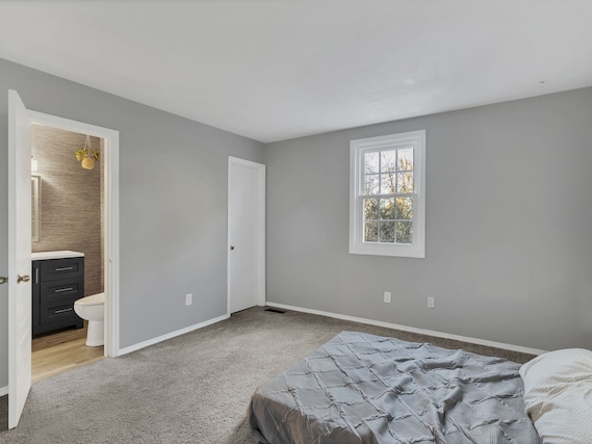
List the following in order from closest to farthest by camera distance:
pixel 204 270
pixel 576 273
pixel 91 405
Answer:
pixel 91 405, pixel 576 273, pixel 204 270

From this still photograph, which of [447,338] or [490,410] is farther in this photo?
[447,338]

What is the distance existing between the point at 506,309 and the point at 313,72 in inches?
117

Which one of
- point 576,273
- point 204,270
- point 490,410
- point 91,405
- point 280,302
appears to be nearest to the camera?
point 490,410

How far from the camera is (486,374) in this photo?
1.79m

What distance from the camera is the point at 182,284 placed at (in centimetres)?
382

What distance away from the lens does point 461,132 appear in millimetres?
3393

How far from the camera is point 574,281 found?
9.39 feet

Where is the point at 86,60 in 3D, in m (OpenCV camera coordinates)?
(-1.60, -1.24, 2.53)

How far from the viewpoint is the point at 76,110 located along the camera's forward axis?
2.94m

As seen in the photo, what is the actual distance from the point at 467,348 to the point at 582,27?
281 cm

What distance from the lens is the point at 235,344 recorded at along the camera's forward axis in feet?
11.3

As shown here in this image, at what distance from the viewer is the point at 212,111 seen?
363 cm

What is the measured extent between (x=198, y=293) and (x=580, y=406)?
364cm

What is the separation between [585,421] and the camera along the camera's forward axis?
1166mm

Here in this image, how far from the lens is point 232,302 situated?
461 centimetres

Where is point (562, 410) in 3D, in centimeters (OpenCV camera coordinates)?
(111, 78, 127)

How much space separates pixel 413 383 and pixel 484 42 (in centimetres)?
226

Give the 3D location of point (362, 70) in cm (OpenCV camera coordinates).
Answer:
(54, -123, 256)

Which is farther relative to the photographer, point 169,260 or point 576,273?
point 169,260

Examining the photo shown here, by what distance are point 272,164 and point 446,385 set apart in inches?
152

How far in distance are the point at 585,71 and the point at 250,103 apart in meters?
2.96

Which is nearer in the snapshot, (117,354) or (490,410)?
(490,410)
